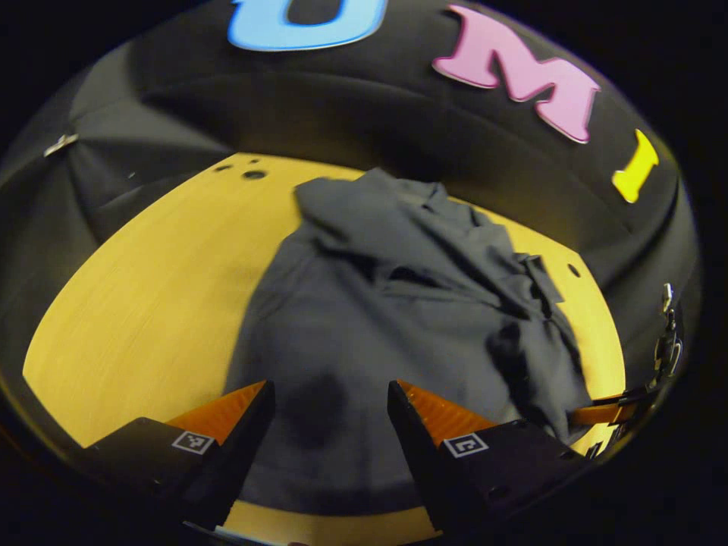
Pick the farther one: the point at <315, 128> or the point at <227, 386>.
The point at <315, 128>
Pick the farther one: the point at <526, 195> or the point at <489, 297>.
The point at <526, 195>
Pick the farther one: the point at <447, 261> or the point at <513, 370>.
The point at <447, 261>
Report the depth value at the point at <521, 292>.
263 mm
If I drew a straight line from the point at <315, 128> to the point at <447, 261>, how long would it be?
409 mm
